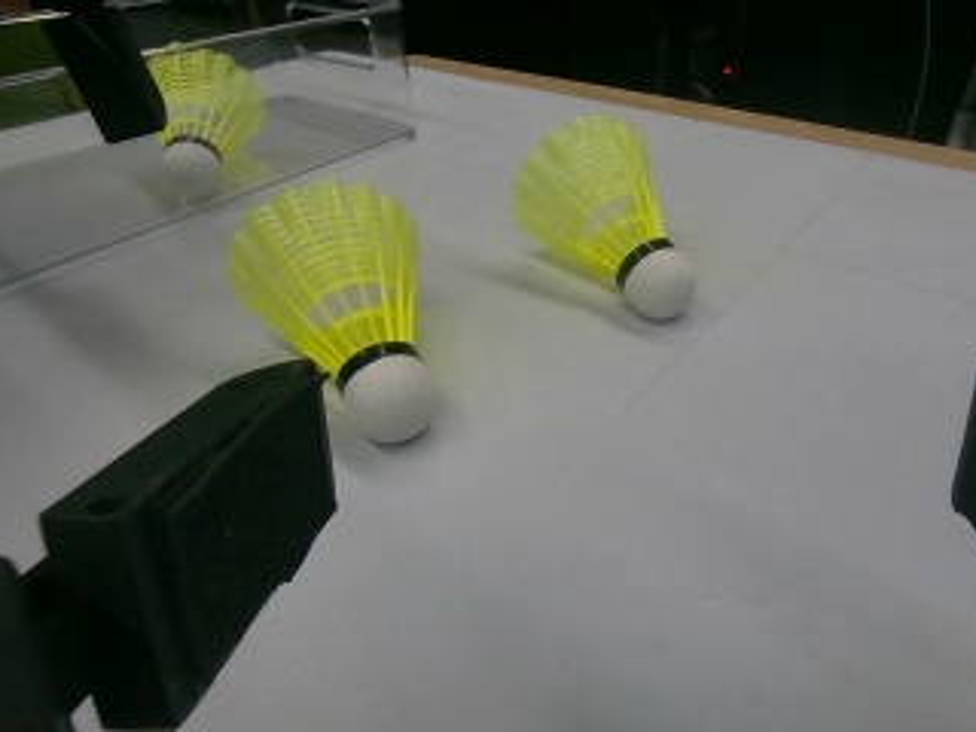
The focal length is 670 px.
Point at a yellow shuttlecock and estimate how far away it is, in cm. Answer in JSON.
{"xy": [208, 89], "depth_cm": 31.4}
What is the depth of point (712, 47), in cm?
168.0
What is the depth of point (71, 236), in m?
0.310
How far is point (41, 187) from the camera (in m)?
0.300
